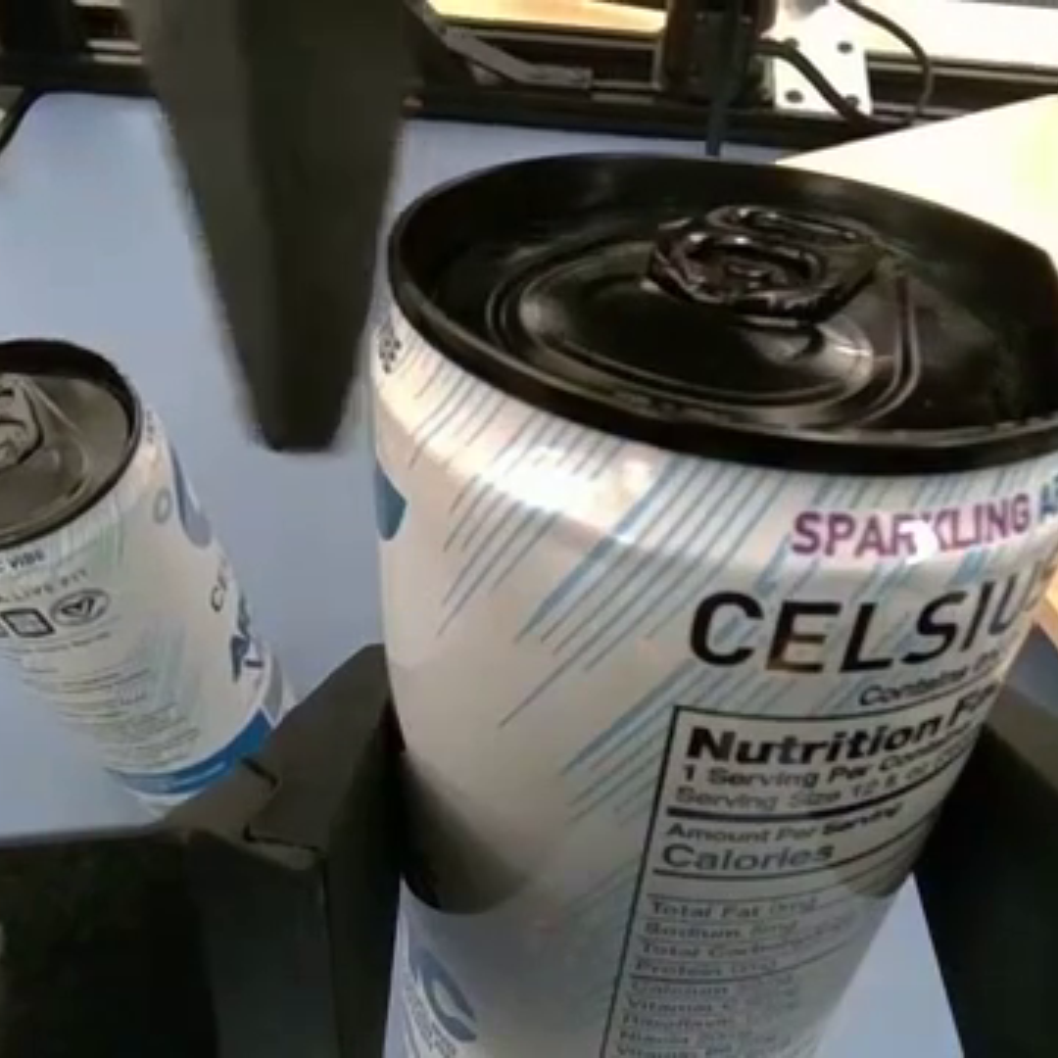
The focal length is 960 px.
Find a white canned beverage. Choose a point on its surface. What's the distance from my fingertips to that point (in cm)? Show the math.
Where the fingertips would meet: pixel (672, 697), depth ≈ 10.9 cm
White canned beverage: pixel (742, 592), depth ≈ 5.8 cm
Forward = object depth − fingertip depth = 5.8 − 10.9 = -5.1 cm
Right of the fingertips ≈ -0.1 cm
Down from the fingertips ≈ -1.5 cm
Straight-line distance = √(forward² + right² + down²) = √((-5.1)² + (-0.1)² + (-1.5)²) = 5.3 cm
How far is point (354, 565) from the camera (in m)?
0.344
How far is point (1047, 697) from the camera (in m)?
0.322
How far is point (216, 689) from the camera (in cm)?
23.6
